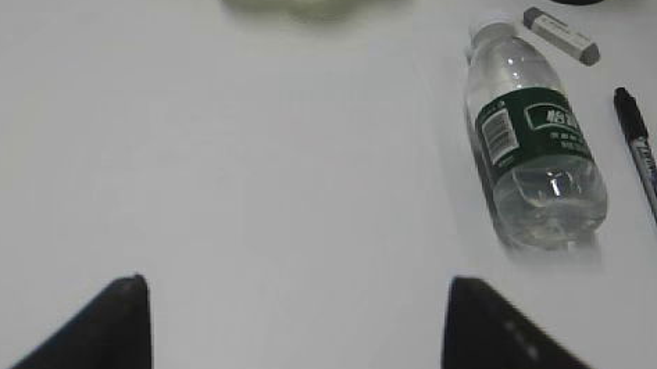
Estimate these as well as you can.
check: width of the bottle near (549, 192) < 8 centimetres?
Yes

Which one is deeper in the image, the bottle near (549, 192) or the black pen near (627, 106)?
The black pen

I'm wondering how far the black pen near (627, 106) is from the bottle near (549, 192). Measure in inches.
5 inches

